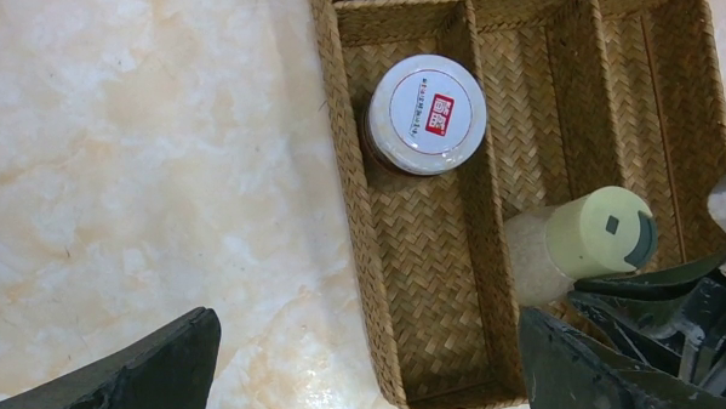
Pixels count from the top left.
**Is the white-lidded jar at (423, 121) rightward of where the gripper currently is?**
Yes

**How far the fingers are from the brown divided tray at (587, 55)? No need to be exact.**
29 cm

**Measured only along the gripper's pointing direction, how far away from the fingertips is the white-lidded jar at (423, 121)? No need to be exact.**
15 cm

